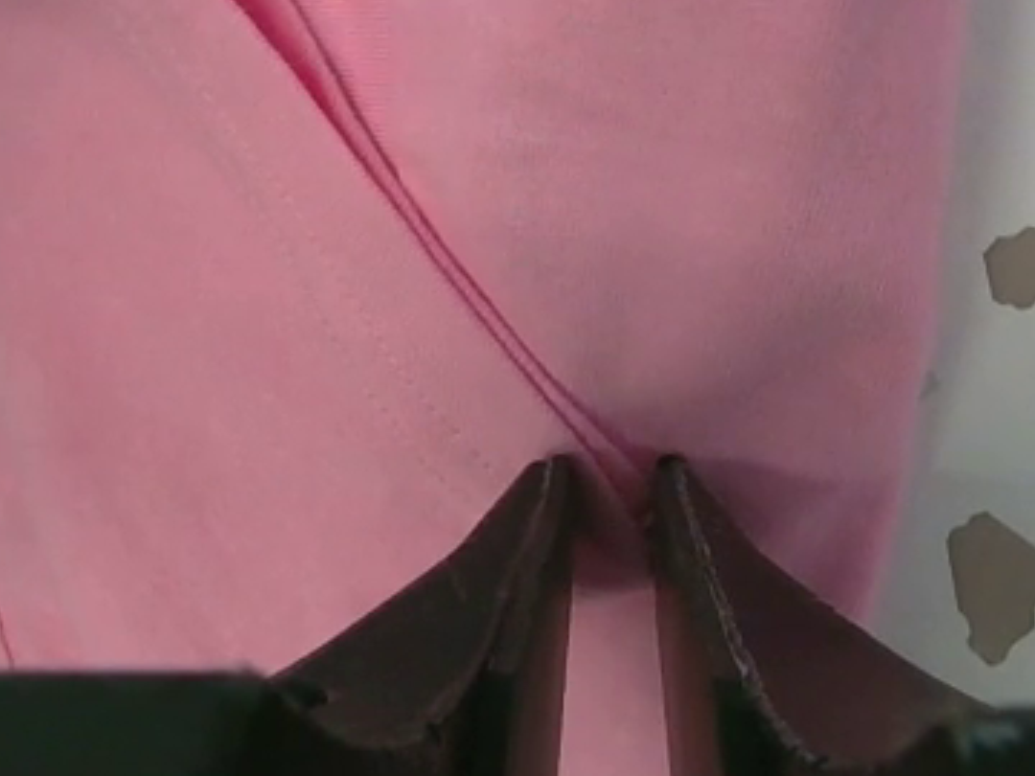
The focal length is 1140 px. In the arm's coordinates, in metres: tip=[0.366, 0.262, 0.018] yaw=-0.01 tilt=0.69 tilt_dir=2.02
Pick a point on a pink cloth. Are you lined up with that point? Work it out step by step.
Pink cloth: at (306, 90)
Going straight down, the gripper lands at: (610, 490)
Offset right in the picture: about -0.037 m
Offset up in the picture: about 0.051 m
Picture right, in the arm's axes = (cos(yaw), sin(yaw)) = (cos(-0.01), sin(-0.01)) = (1.000, -0.010)
Picture up, in the arm's axes = (-sin(yaw), cos(yaw)) = (0.010, 1.000)
Move = offset right * picture right + offset up * picture up = -0.037 * (1.000, -0.010) + 0.051 * (0.010, 1.000) = (-0.036, 0.051) m
Target = tip + move = (0.366, 0.262) + (-0.036, 0.051) = (0.330, 0.313) m
Length of the move = sqrt((-0.036)^2 + 0.051^2) = 0.062 m
Lined up (within 0.02 m)? 0.062 >= 0.02, so no
